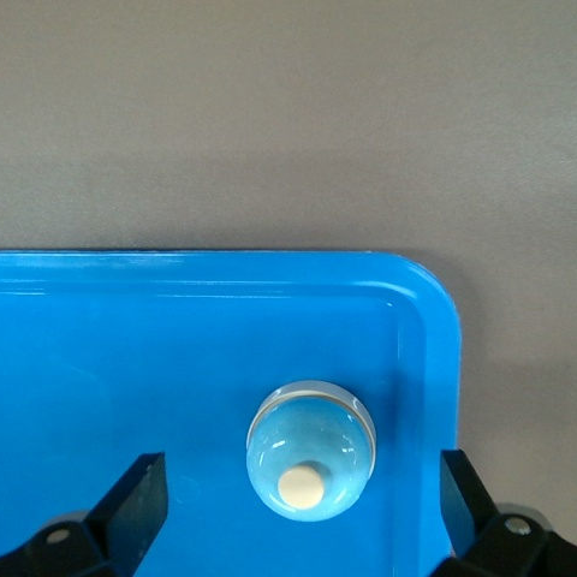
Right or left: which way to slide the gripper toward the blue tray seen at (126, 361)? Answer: Left, I think.
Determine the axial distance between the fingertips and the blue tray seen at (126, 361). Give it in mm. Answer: 81 mm along the approach axis.
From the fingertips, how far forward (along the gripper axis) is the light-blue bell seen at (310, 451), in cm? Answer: It's 3.6 cm.
